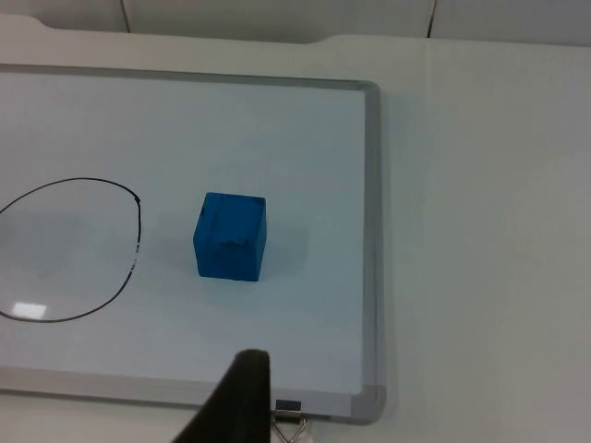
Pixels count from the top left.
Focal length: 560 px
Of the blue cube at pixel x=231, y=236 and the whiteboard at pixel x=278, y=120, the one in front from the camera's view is the blue cube.
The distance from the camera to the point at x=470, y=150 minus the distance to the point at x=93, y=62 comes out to -10.5 cm.
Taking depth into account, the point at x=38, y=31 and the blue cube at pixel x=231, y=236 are 48.4 cm apart.
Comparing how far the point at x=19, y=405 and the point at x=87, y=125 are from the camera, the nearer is the point at x=19, y=405.
